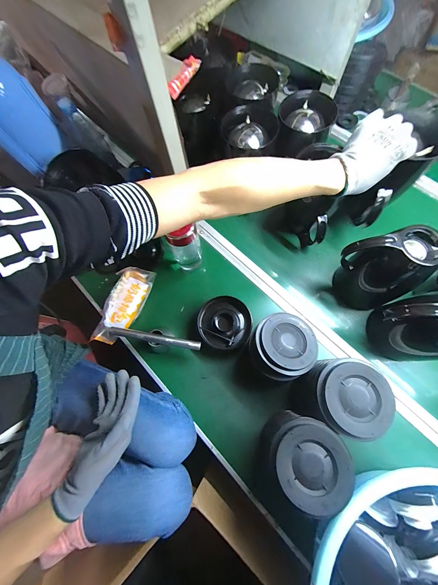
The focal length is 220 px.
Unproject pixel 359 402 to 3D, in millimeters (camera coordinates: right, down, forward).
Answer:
(227, 177, 359)

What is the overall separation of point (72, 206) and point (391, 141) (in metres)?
0.424

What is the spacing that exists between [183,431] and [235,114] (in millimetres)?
681

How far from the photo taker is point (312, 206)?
1.821 feet

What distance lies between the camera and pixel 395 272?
0.414m

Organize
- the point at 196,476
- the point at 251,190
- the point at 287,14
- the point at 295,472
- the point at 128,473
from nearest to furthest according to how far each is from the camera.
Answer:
the point at 251,190, the point at 295,472, the point at 128,473, the point at 196,476, the point at 287,14

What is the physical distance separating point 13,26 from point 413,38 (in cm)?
154.2

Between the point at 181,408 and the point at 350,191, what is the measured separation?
1.592 feet

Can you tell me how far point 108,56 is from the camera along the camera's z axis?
0.358 m

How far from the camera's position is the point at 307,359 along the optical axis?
0.411 meters

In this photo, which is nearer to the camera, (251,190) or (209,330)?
(251,190)

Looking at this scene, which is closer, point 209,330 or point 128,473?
point 128,473

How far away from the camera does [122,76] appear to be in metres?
0.409

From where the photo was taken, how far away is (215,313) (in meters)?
0.523

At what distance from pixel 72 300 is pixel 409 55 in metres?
2.006

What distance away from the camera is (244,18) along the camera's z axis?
2.342 feet

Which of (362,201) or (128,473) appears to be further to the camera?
(362,201)

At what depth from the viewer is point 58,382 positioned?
45.1 cm

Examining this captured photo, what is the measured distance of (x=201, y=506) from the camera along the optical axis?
1.517 ft

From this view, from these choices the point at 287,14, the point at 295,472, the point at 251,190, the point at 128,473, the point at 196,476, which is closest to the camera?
the point at 251,190

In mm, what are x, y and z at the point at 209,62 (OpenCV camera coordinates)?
(-23, -577, 560)

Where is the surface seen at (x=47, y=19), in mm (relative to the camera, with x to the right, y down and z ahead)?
(-319, -507, 414)

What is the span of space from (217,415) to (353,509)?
0.262 metres
